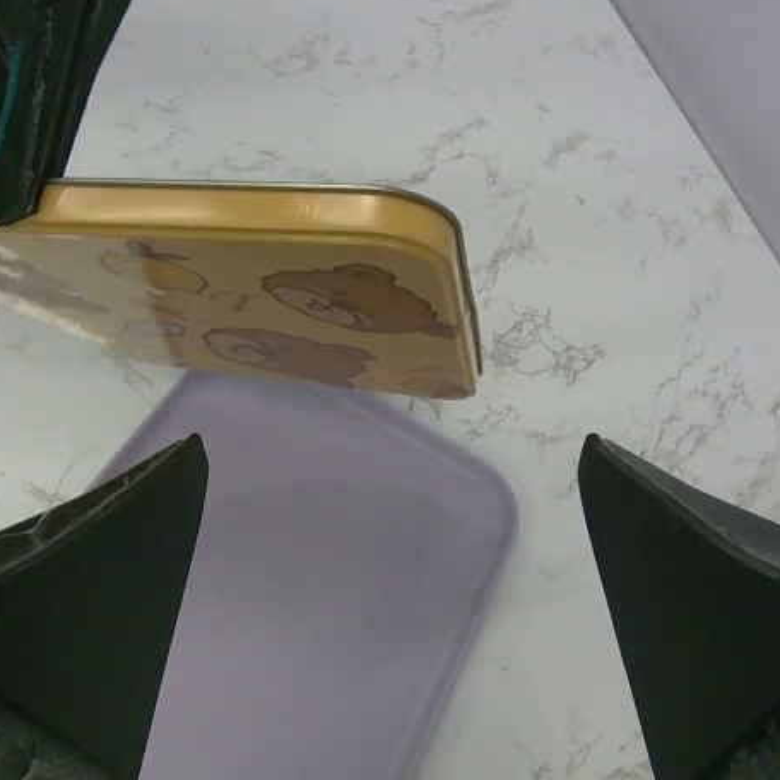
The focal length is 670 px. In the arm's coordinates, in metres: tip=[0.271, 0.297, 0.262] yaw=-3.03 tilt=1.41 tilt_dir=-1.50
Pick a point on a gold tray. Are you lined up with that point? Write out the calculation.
Gold tray: at (327, 284)
Spot straight below the gripper: (278, 640)
Gap right in the image ≈ -0.014 m (as if seen from straight overhead; perspective puts the point's pixel right of the landing spot)
Gap up in the image ≈ 0.060 m
Image right, in the arm's axes = (cos(yaw), sin(yaw)) = (cos(-3.03), sin(-3.03)) = (-0.994, -0.111)
Image up, in the arm's axes = (-sin(yaw), cos(yaw)) = (0.111, -0.994)
Move = gap right * image right + gap up * image up = -0.014 * (-0.994, -0.111) + 0.060 * (0.111, -0.994) = (0.021, -0.058) m
New position = tip + move = (0.271, 0.297) + (0.021, -0.058) = (0.292, 0.239) m
Distance to move = sqrt(0.021^2 + (-0.058)^2) = 0.062 m
Lined up (within 0.02 m)? 0.062 >= 0.02, so no
